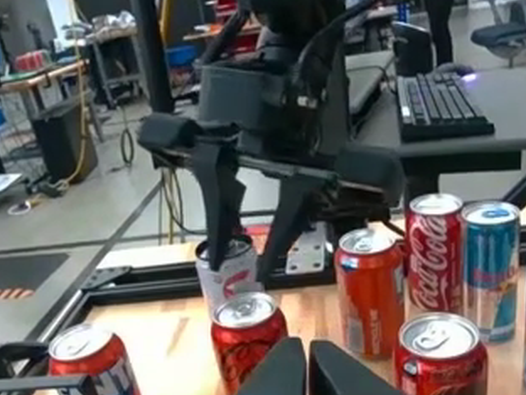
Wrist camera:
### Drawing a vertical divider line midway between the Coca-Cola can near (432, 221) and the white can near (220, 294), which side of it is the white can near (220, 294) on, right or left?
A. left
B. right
A

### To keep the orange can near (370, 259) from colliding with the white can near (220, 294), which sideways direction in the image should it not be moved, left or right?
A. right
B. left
B

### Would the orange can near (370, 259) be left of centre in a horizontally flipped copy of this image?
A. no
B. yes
B

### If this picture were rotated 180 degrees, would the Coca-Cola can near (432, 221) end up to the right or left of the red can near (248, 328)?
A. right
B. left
B

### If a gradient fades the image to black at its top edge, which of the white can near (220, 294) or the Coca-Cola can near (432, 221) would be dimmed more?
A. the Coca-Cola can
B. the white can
A

